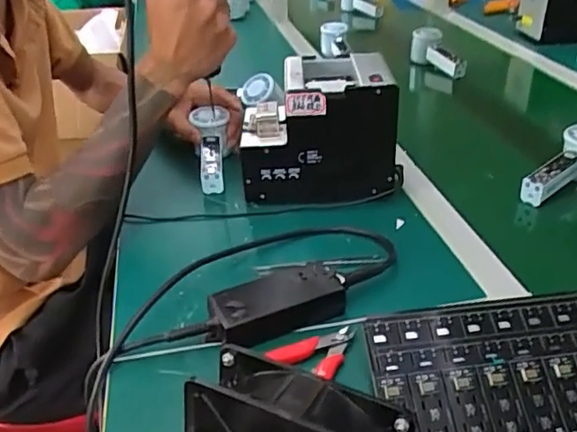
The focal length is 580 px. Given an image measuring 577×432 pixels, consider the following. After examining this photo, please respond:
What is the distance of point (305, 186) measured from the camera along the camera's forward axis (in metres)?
0.697

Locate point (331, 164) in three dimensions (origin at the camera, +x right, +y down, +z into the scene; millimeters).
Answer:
(51, -61, 682)

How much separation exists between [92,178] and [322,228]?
9.98 inches

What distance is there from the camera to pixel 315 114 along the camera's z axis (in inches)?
25.73

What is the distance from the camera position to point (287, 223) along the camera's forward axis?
674mm

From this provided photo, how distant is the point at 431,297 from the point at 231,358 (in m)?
0.296

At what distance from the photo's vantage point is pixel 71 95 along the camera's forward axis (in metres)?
1.063

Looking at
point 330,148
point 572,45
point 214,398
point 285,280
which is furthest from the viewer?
point 572,45

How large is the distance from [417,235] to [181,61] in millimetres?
327

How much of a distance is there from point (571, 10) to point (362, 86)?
901 mm

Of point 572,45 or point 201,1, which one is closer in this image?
point 201,1

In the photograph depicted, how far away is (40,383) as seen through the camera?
2.451ft

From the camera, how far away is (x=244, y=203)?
0.715 metres

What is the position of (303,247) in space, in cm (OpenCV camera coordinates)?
(1.7, 3.4, 63.4)

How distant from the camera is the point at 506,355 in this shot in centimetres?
41.6

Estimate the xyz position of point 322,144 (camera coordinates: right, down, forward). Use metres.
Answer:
(0.039, -0.083, 0.670)

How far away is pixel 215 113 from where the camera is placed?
0.806 m

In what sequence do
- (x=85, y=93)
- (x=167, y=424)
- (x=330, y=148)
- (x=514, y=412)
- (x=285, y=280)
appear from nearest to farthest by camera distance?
(x=514, y=412) → (x=167, y=424) → (x=285, y=280) → (x=330, y=148) → (x=85, y=93)

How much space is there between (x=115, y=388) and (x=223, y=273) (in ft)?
0.512

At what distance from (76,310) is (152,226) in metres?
0.135

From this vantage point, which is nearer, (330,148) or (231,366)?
(231,366)

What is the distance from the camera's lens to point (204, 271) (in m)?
0.588

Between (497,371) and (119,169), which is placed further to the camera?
(119,169)
